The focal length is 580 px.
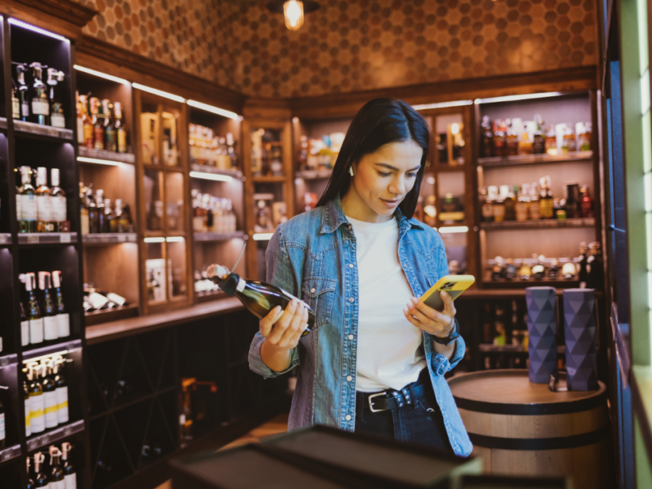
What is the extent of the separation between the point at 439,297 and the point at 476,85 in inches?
146

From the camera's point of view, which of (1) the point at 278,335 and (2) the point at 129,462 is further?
(2) the point at 129,462

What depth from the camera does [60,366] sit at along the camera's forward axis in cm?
311

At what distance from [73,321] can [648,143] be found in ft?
8.98

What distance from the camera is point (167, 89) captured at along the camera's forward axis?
428cm

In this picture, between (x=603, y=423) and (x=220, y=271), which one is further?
(x=603, y=423)

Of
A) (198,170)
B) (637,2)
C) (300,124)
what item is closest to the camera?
(637,2)

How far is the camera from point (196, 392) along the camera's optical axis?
175 inches

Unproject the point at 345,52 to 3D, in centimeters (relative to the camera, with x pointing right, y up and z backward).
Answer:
(18, 182, -555)

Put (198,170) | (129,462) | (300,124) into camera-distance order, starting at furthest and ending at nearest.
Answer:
(300,124)
(198,170)
(129,462)

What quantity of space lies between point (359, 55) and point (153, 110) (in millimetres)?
2185

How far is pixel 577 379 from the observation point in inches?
98.7

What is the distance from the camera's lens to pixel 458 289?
4.66 feet

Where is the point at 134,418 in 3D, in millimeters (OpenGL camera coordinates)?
(-1243, -1135, -3823)

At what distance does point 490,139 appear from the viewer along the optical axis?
477 centimetres

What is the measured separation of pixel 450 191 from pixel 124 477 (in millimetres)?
3375

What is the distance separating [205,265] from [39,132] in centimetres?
229

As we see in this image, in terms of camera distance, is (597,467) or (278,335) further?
(597,467)

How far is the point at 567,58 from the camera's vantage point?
486 cm

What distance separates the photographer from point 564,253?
4.85 meters

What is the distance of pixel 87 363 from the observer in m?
3.25

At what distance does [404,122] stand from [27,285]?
6.97 ft

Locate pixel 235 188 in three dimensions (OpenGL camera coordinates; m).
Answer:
(-0.81, 0.50, -5.22)
